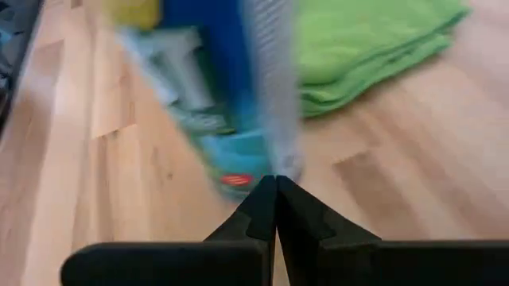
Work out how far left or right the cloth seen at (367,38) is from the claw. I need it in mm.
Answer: 86 millimeters right
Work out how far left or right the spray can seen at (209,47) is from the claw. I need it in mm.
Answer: 24 millimeters left
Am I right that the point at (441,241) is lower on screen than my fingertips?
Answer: yes
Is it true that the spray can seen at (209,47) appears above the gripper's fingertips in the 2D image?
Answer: yes
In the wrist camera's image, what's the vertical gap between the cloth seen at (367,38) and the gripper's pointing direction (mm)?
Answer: 63 millimeters up
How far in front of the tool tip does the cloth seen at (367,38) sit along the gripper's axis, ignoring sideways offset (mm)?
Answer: 142 millimeters
